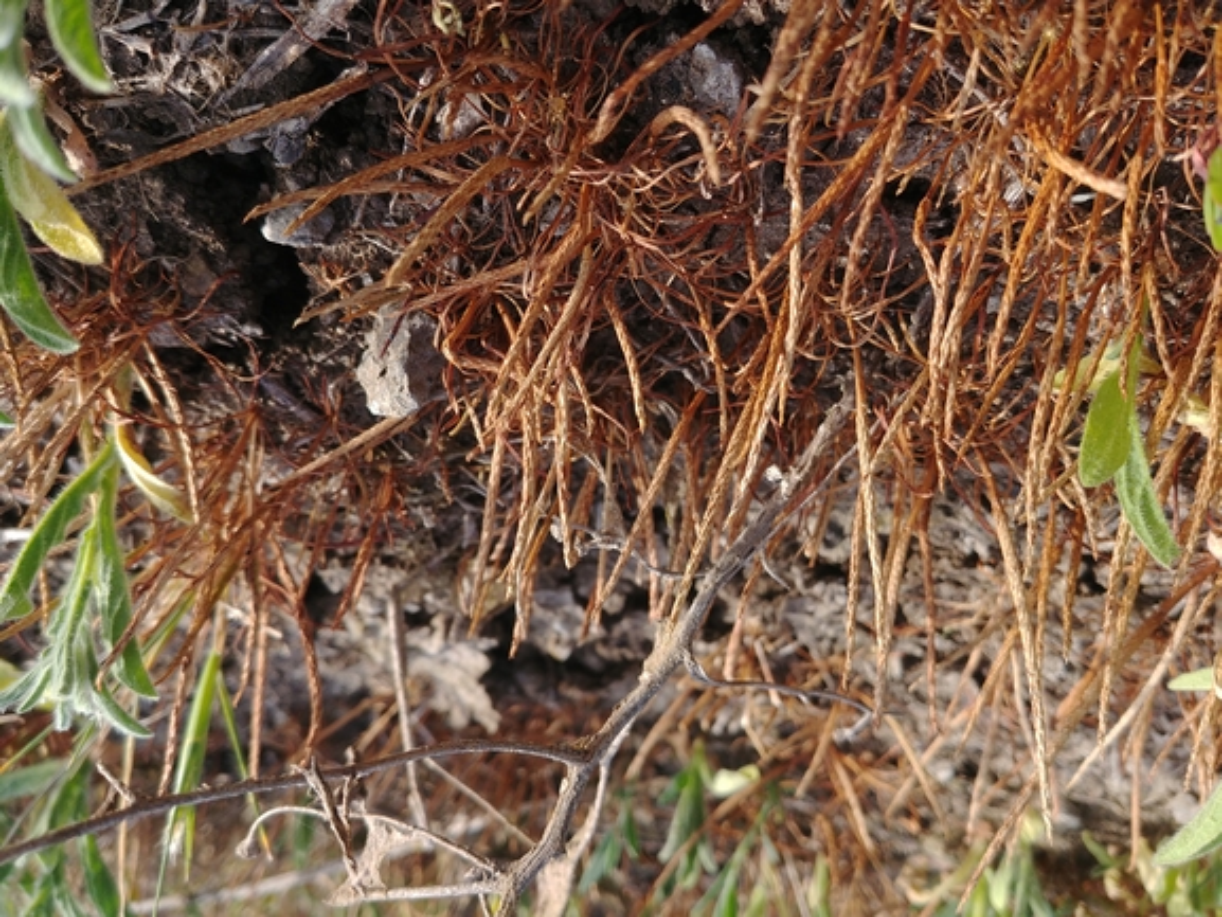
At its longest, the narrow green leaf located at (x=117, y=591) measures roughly 2.7 cm.
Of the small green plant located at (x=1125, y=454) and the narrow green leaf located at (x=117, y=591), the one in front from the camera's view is the small green plant.
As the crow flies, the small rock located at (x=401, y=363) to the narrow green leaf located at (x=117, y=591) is 4.5 cm.
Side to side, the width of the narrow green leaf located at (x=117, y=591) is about 0.5 cm.
